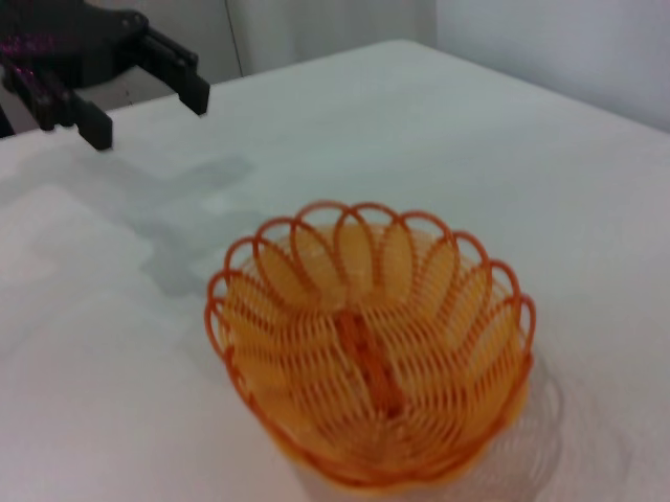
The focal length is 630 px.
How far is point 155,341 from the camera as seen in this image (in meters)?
0.370

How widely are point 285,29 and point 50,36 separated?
1096 millimetres

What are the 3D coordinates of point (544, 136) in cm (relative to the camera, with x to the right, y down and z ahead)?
(17.5, -10.1, 55.2)

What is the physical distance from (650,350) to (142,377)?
26.6 cm

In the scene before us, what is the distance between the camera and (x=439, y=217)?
1.502 feet

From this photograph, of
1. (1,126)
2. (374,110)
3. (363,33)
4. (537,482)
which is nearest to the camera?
(537,482)

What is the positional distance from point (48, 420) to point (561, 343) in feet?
0.877

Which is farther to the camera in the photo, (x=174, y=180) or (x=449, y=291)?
(x=174, y=180)

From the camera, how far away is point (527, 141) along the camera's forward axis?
0.547 meters

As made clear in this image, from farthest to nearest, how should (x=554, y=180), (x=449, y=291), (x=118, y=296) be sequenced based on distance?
(x=554, y=180) > (x=118, y=296) > (x=449, y=291)

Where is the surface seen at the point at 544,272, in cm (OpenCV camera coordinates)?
(12.4, 1.2, 39.0)

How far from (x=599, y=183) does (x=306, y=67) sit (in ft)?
1.397

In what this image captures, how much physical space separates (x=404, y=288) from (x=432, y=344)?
0.138 feet

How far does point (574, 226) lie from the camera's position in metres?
0.430

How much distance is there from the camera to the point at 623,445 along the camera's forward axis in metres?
0.279

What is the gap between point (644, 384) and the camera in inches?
12.08

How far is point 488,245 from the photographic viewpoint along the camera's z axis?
0.420 meters

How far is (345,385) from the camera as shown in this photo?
0.997ft

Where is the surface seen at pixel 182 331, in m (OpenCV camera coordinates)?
(-0.094, 0.046, 0.376)

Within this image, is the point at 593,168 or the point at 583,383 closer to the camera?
the point at 583,383

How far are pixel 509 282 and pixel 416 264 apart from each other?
0.069 meters

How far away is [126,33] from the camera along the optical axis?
329 mm

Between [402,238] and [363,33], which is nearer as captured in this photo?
[402,238]
